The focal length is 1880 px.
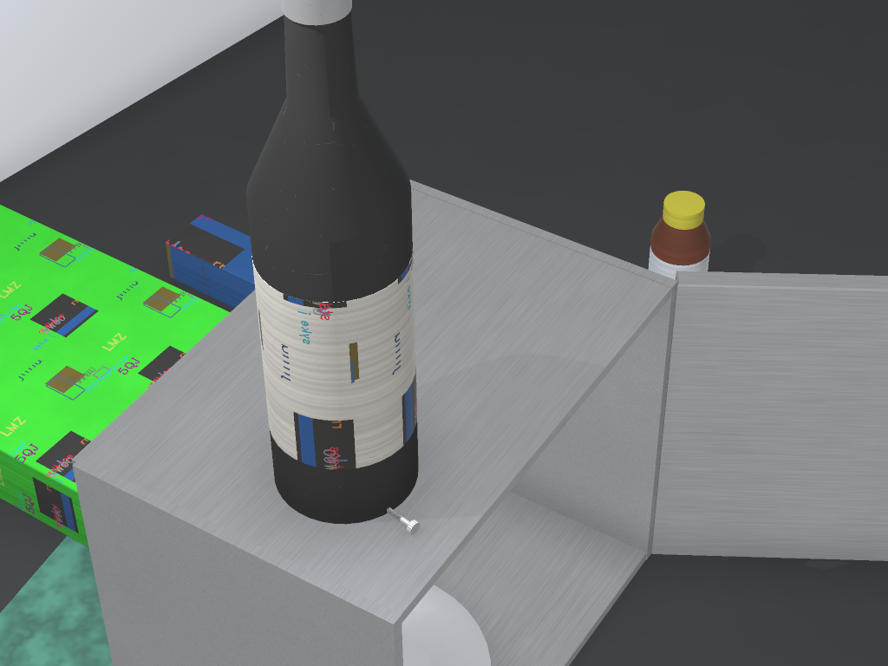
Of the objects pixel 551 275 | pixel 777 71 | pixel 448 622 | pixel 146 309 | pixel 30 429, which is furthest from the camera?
pixel 777 71

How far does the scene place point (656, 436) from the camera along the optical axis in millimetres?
1178

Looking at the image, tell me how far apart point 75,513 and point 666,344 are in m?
0.41

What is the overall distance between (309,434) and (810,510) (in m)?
0.43

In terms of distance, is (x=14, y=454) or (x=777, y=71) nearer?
(x=14, y=454)

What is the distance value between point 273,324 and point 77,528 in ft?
1.42

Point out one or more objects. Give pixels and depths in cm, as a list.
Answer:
- bolt (410, 525): 95.0 cm

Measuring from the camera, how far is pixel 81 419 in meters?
1.28

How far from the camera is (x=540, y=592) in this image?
122.6 centimetres

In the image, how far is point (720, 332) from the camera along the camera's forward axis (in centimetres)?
112.1

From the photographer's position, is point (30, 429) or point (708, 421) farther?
point (30, 429)

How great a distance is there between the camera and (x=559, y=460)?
124.5 cm

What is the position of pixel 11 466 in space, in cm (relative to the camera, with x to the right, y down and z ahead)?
(-29.1, 9.0, 126.4)

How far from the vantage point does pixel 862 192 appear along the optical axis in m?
1.55

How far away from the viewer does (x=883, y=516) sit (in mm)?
1221

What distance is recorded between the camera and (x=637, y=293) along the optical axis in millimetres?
1093

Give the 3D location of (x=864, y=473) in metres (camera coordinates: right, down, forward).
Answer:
(0.267, 0.090, 1.195)

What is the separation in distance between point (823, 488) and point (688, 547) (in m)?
0.10
